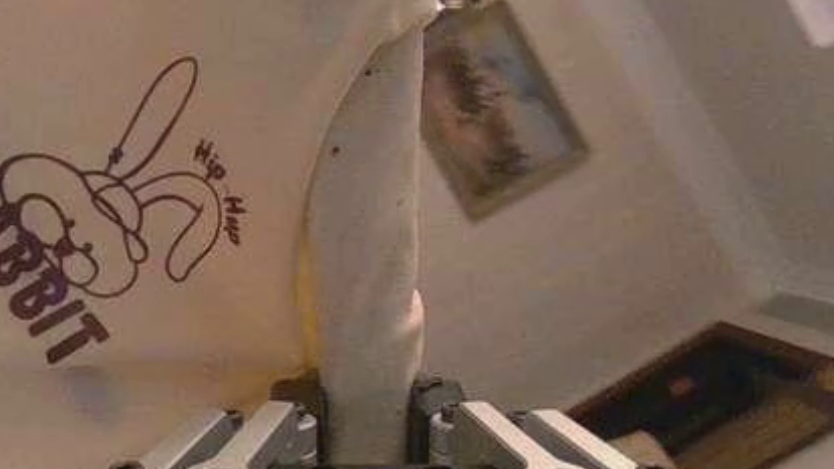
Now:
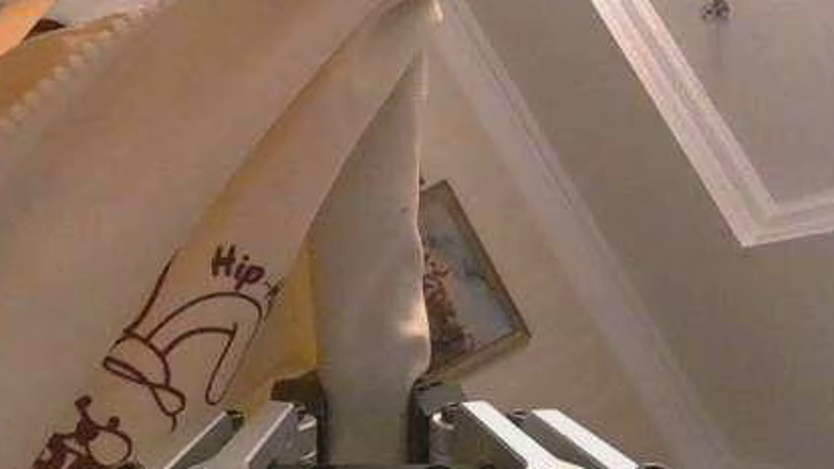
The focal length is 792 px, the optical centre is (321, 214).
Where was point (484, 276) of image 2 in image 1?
[541, 95]
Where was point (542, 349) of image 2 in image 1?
[602, 164]
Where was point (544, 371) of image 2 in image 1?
[604, 188]
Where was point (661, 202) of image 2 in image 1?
[731, 4]
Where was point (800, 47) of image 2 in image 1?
out of view
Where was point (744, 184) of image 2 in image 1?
out of view
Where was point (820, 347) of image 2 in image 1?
out of view
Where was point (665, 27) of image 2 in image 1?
out of view
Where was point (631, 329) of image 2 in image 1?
[693, 141]
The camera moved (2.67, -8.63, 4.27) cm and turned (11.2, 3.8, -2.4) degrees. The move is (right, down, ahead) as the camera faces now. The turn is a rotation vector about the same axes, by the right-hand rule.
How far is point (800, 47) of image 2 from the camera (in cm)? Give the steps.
Same point in image 1: out of view, so can't triangulate
Estimated depth ≈ 221.0 cm
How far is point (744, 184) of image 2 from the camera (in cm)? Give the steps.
Same point in image 1: out of view, so can't triangulate
Estimated depth ≈ 267.5 cm
